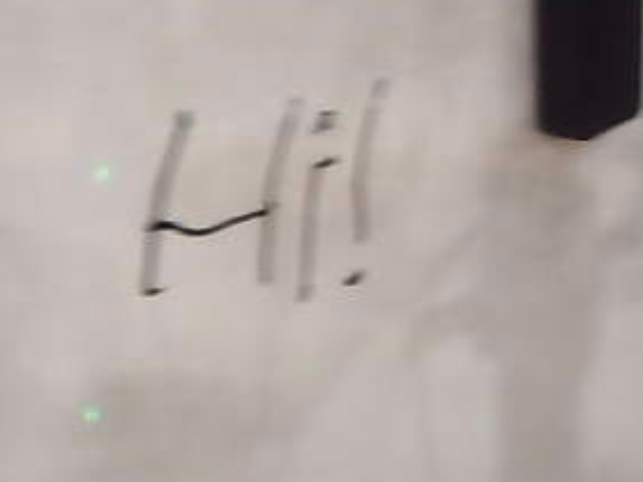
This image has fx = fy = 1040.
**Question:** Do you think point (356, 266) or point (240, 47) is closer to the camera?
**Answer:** Point (240, 47)

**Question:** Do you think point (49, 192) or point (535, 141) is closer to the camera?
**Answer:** Point (49, 192)

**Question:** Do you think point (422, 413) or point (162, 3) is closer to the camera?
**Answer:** Point (162, 3)

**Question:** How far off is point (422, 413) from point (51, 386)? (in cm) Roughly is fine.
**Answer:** ~21 cm

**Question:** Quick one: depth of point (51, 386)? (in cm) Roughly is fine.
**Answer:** ~40 cm

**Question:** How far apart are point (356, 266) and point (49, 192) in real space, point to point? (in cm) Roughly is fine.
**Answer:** ~16 cm

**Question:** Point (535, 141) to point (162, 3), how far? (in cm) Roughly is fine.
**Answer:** ~22 cm

